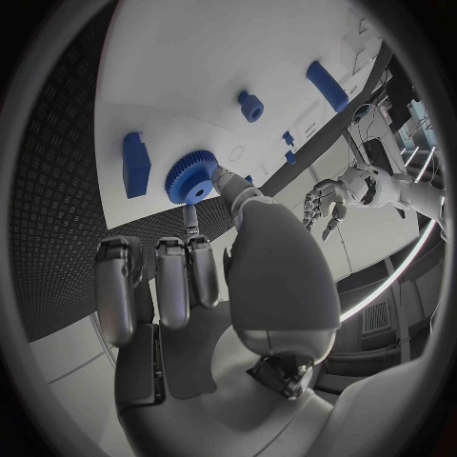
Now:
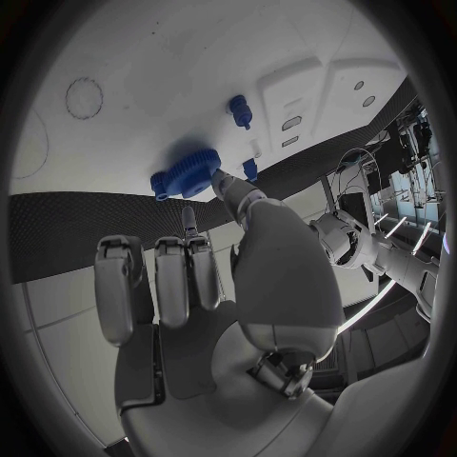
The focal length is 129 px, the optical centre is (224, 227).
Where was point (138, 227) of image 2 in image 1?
[215, 218]
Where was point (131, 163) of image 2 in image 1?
[239, 172]
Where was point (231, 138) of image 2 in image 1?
[282, 144]
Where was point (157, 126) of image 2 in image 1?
[256, 152]
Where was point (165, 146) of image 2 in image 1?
[255, 159]
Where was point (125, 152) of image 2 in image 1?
[239, 167]
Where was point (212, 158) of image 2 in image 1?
moved
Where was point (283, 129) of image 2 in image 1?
[307, 128]
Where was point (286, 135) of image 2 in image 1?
[308, 130]
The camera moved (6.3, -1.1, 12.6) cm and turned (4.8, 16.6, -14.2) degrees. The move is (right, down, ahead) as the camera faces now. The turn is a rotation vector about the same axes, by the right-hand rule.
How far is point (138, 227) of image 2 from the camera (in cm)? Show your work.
In image 1: (215, 218)
Lens distortion: too large to triangulate
Depth by eye ≈ 27.5 cm
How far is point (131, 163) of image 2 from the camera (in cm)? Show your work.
In image 1: (239, 172)
Lens distortion: too large to triangulate
Depth by eye ≈ 9.4 cm
